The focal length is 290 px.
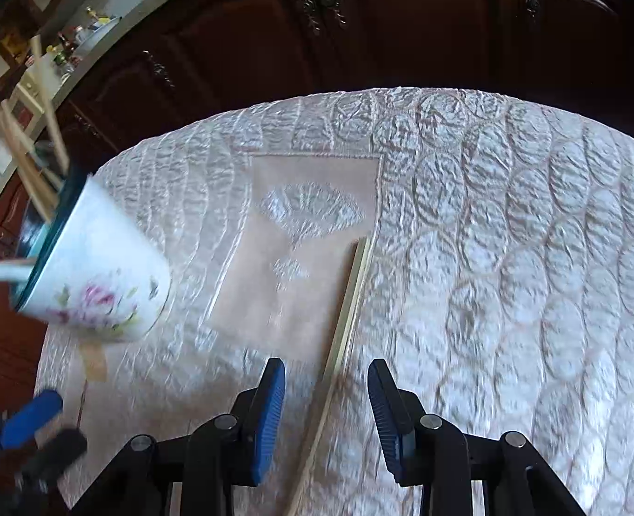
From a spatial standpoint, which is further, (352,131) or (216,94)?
(216,94)

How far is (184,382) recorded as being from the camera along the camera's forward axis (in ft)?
0.539

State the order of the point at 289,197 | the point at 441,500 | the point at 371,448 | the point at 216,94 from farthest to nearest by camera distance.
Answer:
the point at 216,94, the point at 289,197, the point at 371,448, the point at 441,500

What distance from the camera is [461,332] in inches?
5.07

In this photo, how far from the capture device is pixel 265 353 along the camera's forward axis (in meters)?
0.158

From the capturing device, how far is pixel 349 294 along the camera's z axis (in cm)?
15.6

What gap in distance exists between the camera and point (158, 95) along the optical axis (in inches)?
24.24

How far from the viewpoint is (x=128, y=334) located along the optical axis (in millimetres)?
192

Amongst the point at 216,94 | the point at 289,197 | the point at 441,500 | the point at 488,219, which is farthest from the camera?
the point at 216,94

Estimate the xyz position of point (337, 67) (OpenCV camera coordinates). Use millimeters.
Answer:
(44, -426, 534)

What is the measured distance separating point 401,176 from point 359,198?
2.9 cm

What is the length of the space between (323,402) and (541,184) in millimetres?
173

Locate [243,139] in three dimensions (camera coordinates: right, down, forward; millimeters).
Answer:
(-57, -94, 207)

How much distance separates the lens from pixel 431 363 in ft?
0.415

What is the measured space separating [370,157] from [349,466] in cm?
17.4

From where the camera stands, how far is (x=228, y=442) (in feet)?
0.213

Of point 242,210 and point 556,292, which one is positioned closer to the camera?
point 556,292

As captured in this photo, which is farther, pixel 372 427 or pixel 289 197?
pixel 289 197

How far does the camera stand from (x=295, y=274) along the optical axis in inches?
6.89

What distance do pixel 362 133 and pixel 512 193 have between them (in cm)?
9.7

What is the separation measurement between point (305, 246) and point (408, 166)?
80 mm

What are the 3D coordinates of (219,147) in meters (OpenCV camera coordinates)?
(-0.080, -0.094, 0.217)

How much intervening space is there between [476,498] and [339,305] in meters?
0.128
